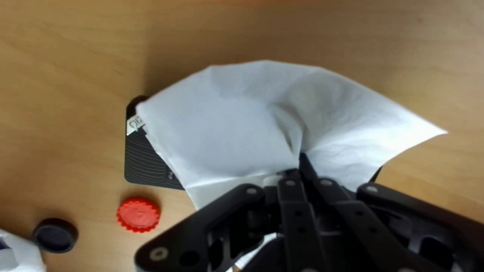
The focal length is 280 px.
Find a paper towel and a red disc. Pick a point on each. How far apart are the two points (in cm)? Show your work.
Paper towel: pixel (227, 125), depth ~ 15.7 cm
Red disc: pixel (138, 214), depth ~ 21.3 cm
Difference in the image plane ~ 9.7 cm
Depth difference = 21.3 - 15.7 = 5.6 cm
Distance = sqrt(difference in the image plane**2 + depth difference**2) = sqrt(9.7**2 + 5.6**2) = 11.2 cm
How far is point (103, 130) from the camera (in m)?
0.19
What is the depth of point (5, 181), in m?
0.20
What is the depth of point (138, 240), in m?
0.23
